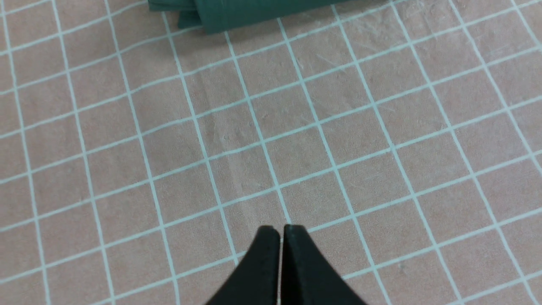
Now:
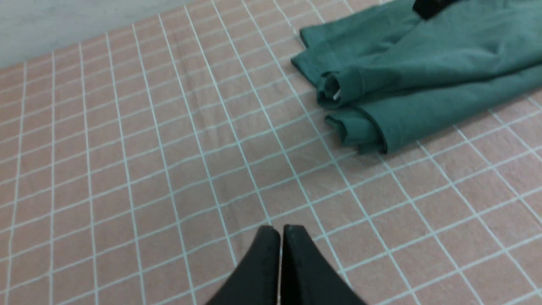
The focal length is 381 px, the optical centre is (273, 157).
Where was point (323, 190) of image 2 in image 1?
[321, 65]
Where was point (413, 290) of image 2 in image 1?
[417, 197]
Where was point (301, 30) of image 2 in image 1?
out of view
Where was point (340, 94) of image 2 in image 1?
out of view
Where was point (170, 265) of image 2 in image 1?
[123, 150]
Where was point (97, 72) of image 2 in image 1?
out of view
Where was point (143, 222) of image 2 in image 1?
[84, 92]
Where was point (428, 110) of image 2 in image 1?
out of view
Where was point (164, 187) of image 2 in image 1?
[109, 44]
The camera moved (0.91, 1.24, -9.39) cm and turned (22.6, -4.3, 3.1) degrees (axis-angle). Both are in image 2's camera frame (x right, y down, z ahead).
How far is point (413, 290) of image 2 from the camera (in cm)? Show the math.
Same point in image 1: (417, 197)
Lens distortion: small
Without the rotation = (417, 197) rotated by (-22.6, 4.3, -3.1) degrees = (479, 359)
Parallax in y = 359 - 290 = 69 px
Pixels from centre = 359 - 157 = 202 px
Depth = (focal length · move down - pixels from centre · move ahead) / parallax = (381 · 1.24 - 202 · (-9.39)) / 69 = (472.44 - (-1896.78)) / 69 = 2369.22 / 69 = 34.3 cm
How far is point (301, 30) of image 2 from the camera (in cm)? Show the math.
Same point in image 1: out of view, so can't triangulate
Estimated depth ≈ 58.5 cm
